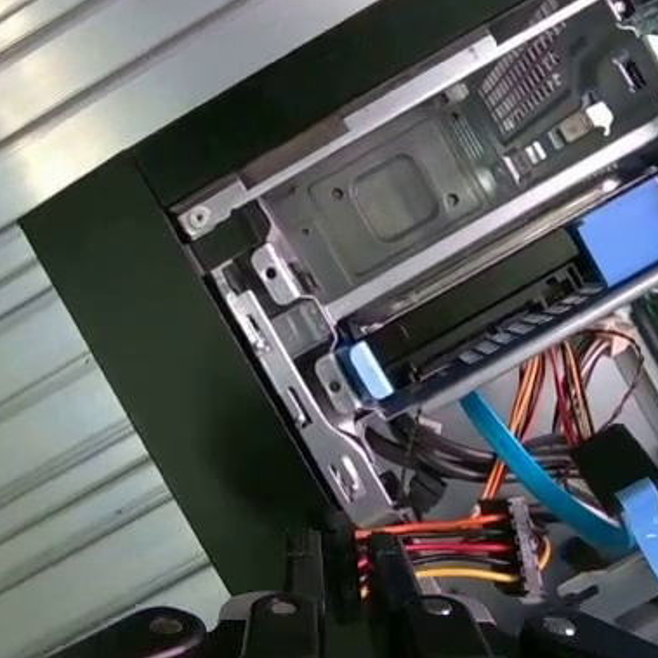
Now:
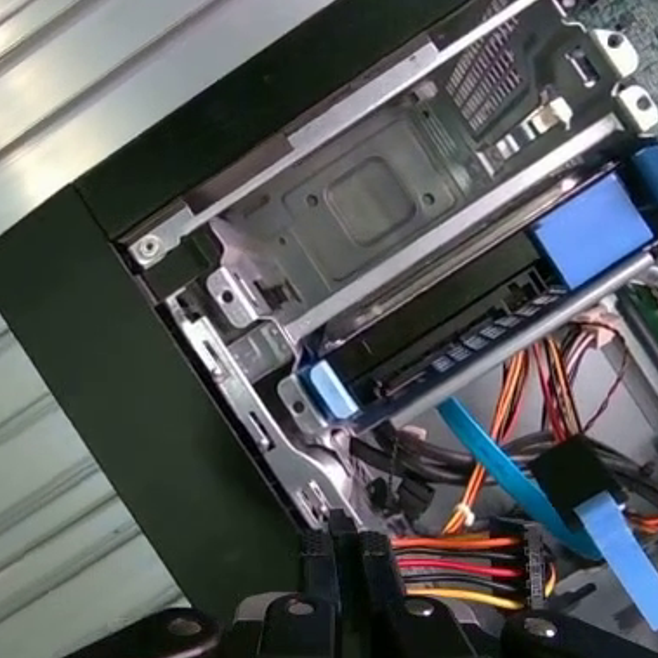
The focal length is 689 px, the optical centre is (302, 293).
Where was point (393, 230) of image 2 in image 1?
[416, 228]
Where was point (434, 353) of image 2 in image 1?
[469, 342]
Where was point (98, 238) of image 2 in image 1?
[150, 204]
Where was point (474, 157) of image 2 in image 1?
[501, 161]
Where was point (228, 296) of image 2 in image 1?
[271, 272]
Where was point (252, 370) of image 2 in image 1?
[290, 348]
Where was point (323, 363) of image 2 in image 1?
[362, 344]
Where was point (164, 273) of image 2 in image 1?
[212, 245]
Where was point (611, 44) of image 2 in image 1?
out of view
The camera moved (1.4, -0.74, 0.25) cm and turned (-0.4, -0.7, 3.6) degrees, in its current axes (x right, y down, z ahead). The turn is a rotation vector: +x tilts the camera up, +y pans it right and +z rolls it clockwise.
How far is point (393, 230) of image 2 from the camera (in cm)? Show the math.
In image 1: (416, 228)
Lens distortion: small
Without the rotation = (416, 228) rotated by (0.4, 0.7, -3.6) degrees = (420, 216)
Parallax in x = 420 − 393 = 27 px
Pixels from centre = 420 − 302 = 118 px
Depth = (focal length × move right − pixels from centre × move ahead) ÷ parallax = (689 × 1.4 − 118 × 0.25) ÷ 27 = (964.6 − 29.5) ÷ 27 = 935.1 ÷ 27 = 34.6 cm
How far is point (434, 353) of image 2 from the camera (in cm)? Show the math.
In image 1: (469, 342)
Lens distortion: small
Without the rotation = (469, 342) rotated by (0.4, 0.7, -3.6) degrees = (480, 326)
Parallax in x = 480 − 434 = 46 px
Pixels from centre = 480 − 302 = 178 px
Depth = (focal length × move right − pixels from centre × move ahead) ÷ parallax = (689 × 1.4 − 178 × 0.25) ÷ 46 = (964.6 − 44.5) ÷ 46 = 920.1 ÷ 46 = 20.0 cm
